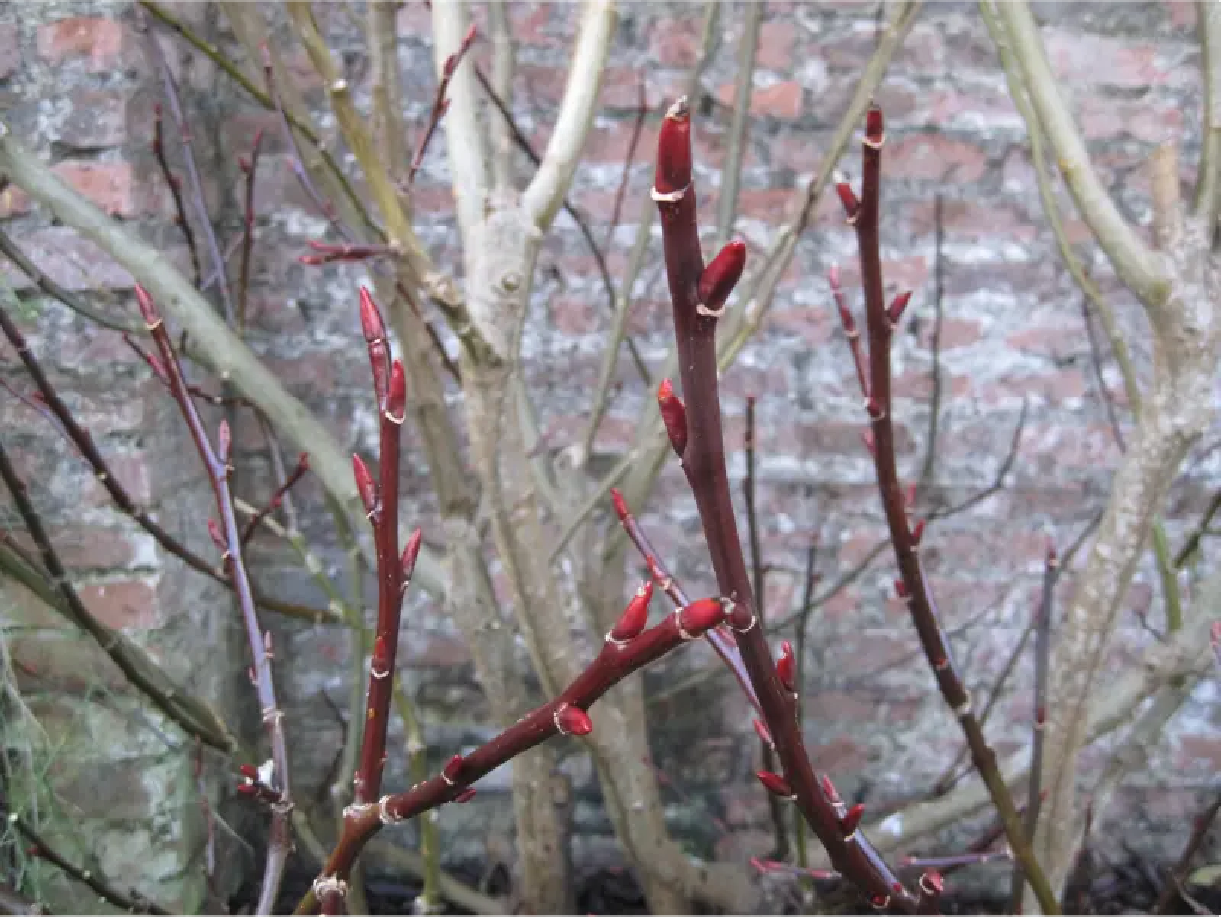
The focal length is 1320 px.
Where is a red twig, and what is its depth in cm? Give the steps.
Location: (719, 508)
Endpoints: (670, 112), (878, 905)
Apparent size = √((878 - 670)² + (905 - 112)²) = 820 px
Actual size ≈ 16.7 cm
Depth = focal length · actual size / apparent size = 1320 · 16.7 / 820 = 26.9 cm
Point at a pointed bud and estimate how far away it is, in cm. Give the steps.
Location: (673, 150)
Endpoints: (669, 194), (682, 96)
Apparent size = √((682 - 669)² + (194 - 96)²) = 99 px
Actual size ≈ 1.7 cm
Depth = focal length · actual size / apparent size = 1320 · 1.7 / 99 = 22.7 cm
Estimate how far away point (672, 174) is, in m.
0.233
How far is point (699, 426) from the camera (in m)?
0.263
